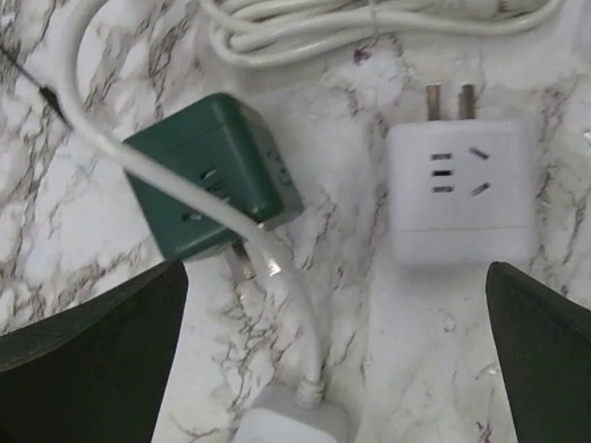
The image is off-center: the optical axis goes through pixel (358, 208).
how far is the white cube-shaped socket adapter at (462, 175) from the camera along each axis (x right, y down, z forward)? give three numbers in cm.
(4.0, -1.3, 20.1)
